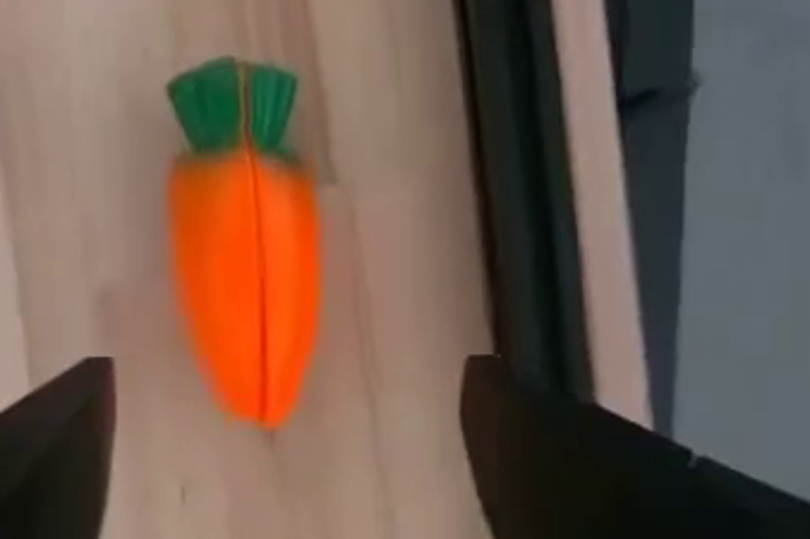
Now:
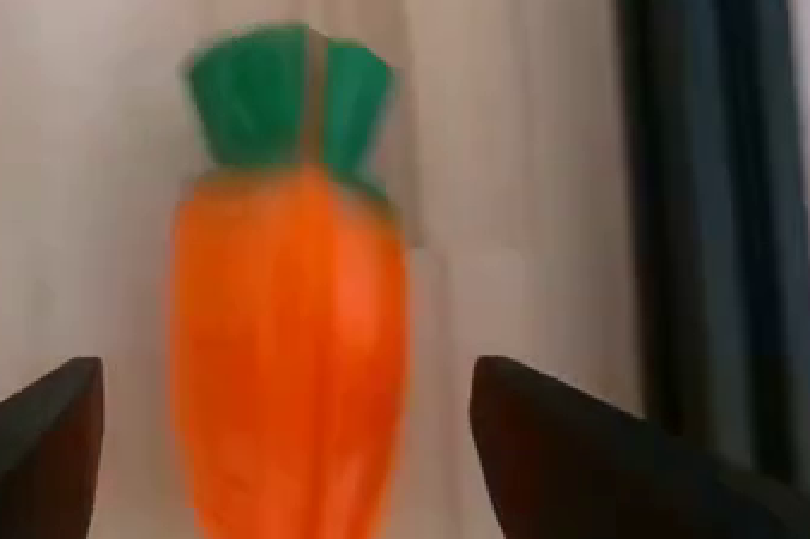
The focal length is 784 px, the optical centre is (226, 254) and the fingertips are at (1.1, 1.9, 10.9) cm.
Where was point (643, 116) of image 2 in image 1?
[471, 91]
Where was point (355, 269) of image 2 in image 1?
[278, 209]
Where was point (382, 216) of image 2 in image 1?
[296, 175]
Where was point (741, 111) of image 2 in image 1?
[528, 90]
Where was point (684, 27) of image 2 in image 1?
[489, 33]
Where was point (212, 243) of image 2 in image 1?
[193, 199]
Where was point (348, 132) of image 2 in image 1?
[270, 124]
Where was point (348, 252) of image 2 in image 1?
[275, 202]
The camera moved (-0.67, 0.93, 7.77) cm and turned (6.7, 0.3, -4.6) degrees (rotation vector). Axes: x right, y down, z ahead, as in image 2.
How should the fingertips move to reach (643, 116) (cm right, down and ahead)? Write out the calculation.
In image 1: (471, 91)
Lens distortion: small
With the camera's turn undone = (471, 91) rotated by (-6.7, -0.3, 4.6) degrees = (471, 204)
Shift in x = 471 − 643 = -172 px
Pixels from centre = 471 − 226 = 245 px
Depth = (focal length × move right − pixels from centre × move ahead) ÷ shift = (784 × (-0.67) − 245 × 7.77) ÷ (-172) = (-525.28 − 1903.65) ÷ (-172) = -2428.93 ÷ (-172) = 14.1 cm
Right of the camera = (x − centre x) × depth ÷ focal length = (643 − 226) × 14.1 ÷ 784 = 7.5 cm
Down from the camera = (y − centre y) × depth ÷ focal length = (116 − 254) × 14.1 ÷ 784 = -2.5 cm
Offset = (right, down, depth) − fingertips = (7.5, -2.5, 14.1) − (1.1, 1.9, 10.9) = (6.4, -4.4, 3.2) cm
Is that point where the fingertips would close? no
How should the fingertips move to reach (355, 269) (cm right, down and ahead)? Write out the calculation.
In image 1: (278, 209)
Lens distortion: small
With the camera's turn undone = (278, 209) rotated by (-6.7, -0.3, 4.6) degrees = (274, 305)
Shift in x = 274 − 355 = -81 px
Pixels from centre = 274 − 226 = 48 px
Depth = (focal length × move right − pixels from centre × move ahead) ÷ shift = (784 × (-0.67) − 48 × 7.77) ÷ (-81) = (-525.28 − 372.96) ÷ (-81) = -898.24 ÷ (-81) = 11.1 cm
Right of the camera = (x − centre x) × depth ÷ focal length = (355 − 226) × 11.1 ÷ 784 = 1.8 cm
Down from the camera = (y − centre y) × depth ÷ focal length = (269 − 254) × 11.1 ÷ 784 = 0.2 cm
Offset = (right, down, depth) − fingertips = (1.8, 0.2, 11.1) − (1.1, 1.9, 10.9) = (0.7, -1.7, 0.2) cm
Is that point where the fingertips would close? maybe
